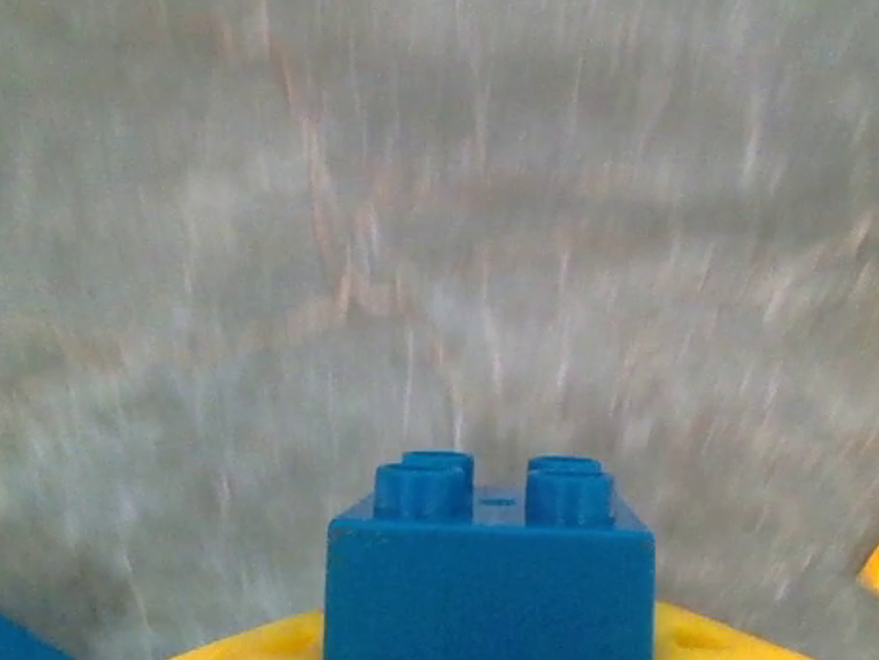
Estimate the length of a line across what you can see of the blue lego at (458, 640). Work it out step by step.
Physical size: about 3.1 cm
Edges: (324, 640), (652, 640)
Size in the image = 652 - 324 = 328 px
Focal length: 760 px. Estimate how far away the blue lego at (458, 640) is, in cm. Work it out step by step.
Depth = focal length * physical size / size in the image = 760 * 3.1 / 328 = 7.2 cm
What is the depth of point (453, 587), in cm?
7.1
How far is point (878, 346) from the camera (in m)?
0.146
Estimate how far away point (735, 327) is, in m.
0.150
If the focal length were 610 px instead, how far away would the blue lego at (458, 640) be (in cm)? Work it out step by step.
Depth = focal length * physical size / size in the image = 610 * 3.1 / 328 = 5.8 cm
